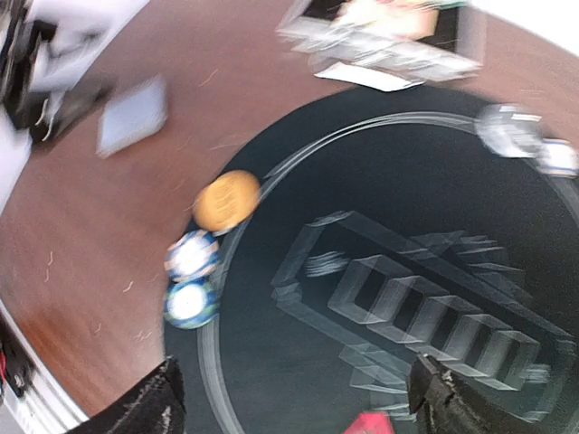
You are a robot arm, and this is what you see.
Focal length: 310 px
* **the spot at 124,40 or the spot at 114,193 in front:** The spot at 114,193.
* **the spot at 356,204 distance from the spot at 539,59:** 34 cm.
* **camera-to-spot at 356,204 distance:** 26 cm.
* **camera range to the spot at 315,401:** 22 cm.
